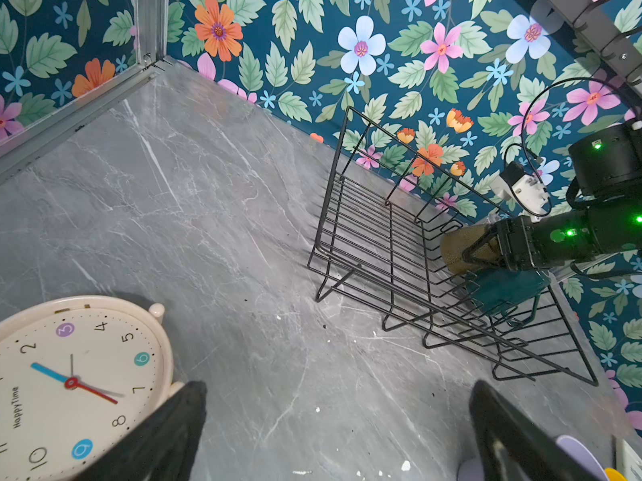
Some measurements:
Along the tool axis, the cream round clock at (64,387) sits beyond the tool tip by 2.7 in.
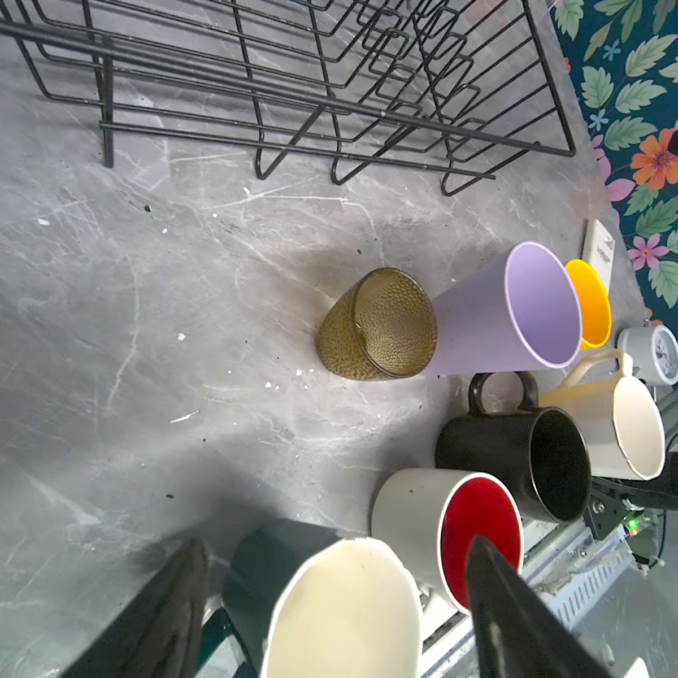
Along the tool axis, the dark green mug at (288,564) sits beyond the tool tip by 2.1 in.
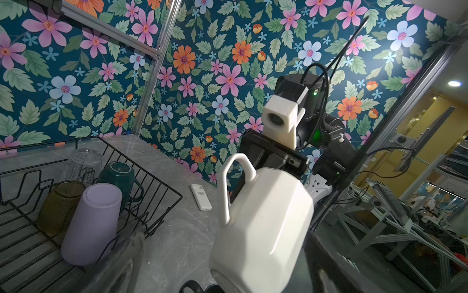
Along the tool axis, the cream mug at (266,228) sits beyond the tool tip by 1.5 in.
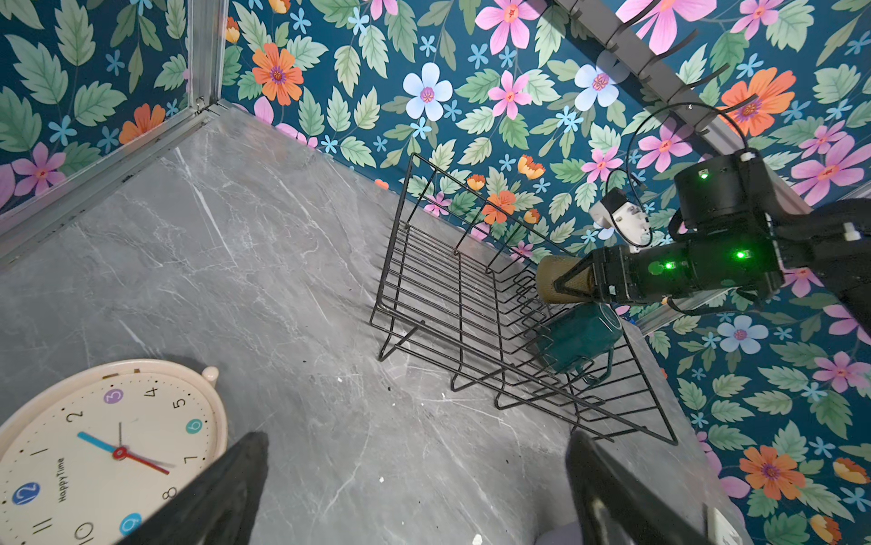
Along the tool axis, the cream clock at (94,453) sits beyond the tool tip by 2.9 in.
